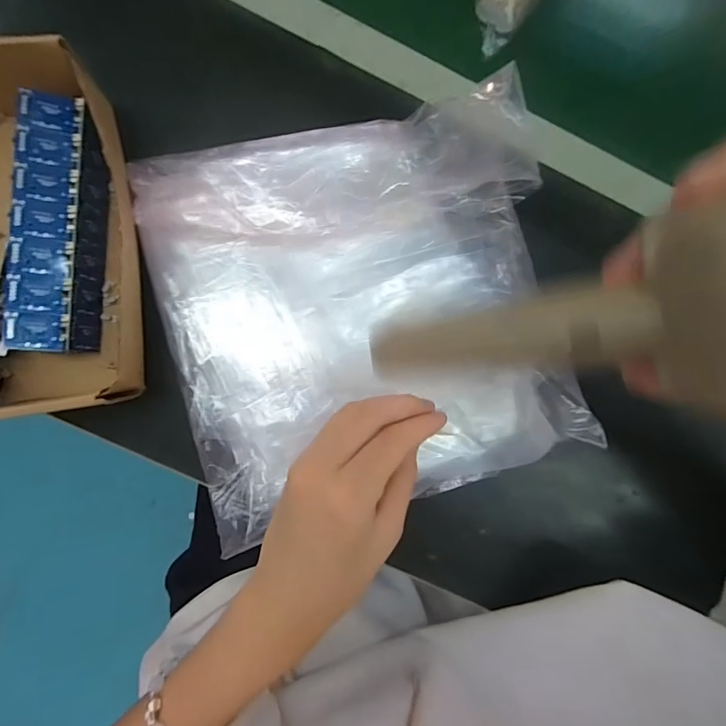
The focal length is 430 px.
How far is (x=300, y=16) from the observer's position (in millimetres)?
296

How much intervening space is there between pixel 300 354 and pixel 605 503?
243 millimetres

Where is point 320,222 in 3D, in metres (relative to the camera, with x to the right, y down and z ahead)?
(-0.027, -0.090, 0.275)

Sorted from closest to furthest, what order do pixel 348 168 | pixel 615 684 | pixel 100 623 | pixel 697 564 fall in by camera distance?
pixel 615 684 < pixel 348 168 < pixel 697 564 < pixel 100 623

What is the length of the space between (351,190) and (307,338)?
9.8 centimetres

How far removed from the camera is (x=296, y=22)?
0.295 metres

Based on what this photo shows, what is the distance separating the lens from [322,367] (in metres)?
0.284

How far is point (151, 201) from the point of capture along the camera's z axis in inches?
10.59

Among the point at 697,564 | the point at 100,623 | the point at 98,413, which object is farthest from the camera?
the point at 100,623

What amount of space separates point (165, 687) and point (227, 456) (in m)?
0.128

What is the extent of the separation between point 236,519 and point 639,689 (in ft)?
0.755

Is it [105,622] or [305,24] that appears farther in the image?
[105,622]

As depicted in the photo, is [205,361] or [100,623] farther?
[100,623]

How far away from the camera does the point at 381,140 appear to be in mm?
273

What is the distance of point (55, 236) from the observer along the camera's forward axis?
0.251 meters

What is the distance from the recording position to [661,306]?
12.1 cm

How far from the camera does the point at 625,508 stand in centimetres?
30.8

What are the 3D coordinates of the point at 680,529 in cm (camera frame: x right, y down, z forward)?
(22.8, 12.0, 30.9)

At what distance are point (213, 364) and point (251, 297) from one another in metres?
0.051

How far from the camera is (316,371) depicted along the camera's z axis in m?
0.284

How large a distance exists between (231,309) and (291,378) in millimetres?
60

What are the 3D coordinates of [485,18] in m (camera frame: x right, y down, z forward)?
(0.089, -0.250, 0.312)

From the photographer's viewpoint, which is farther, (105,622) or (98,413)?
(105,622)
